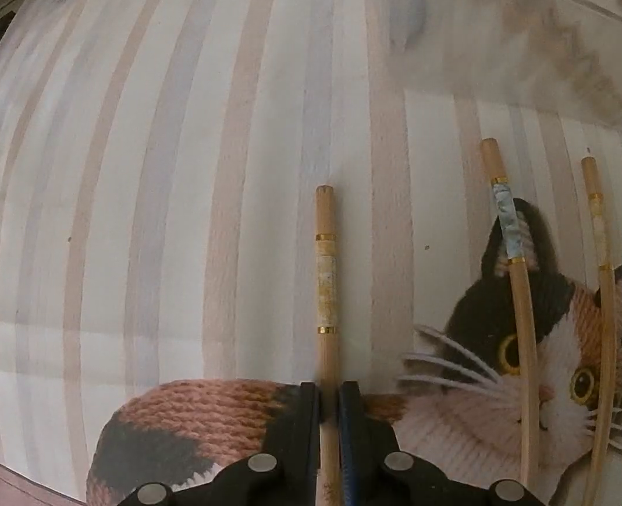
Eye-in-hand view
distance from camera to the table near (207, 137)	15 centimetres
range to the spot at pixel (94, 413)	13 centimetres
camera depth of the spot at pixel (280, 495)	6 centimetres
